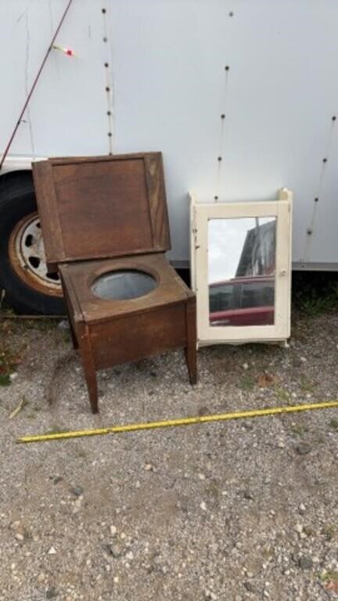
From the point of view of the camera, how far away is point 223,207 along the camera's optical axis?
2.40 meters

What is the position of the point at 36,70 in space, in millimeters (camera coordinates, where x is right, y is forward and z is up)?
(-635, 2289, 1100)

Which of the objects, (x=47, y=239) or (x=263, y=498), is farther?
(x=47, y=239)

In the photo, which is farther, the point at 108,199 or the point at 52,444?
the point at 108,199

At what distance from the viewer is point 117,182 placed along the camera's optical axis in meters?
2.47

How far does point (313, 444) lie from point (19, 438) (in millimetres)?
1291

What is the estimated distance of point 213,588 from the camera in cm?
157

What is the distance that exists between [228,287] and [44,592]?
5.13 feet

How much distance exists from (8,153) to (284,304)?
5.34ft

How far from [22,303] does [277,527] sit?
1.87m

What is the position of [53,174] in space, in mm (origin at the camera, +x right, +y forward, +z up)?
(-580, 2404, 635)

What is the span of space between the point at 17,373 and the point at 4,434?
425 millimetres

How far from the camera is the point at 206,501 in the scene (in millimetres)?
1842

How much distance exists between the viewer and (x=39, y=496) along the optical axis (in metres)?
1.87

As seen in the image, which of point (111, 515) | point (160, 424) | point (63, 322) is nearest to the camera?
point (111, 515)

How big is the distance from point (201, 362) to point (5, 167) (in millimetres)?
1444

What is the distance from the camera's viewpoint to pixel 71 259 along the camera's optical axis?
2.41 meters

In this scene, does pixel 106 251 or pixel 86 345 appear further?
pixel 106 251

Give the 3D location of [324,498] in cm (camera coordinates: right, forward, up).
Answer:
(60, 184, -76)

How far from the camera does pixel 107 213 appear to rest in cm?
246

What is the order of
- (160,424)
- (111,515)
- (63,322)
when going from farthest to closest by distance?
(63,322) > (160,424) > (111,515)

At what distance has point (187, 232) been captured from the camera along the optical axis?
2.66m

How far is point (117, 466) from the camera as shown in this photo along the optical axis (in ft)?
6.50
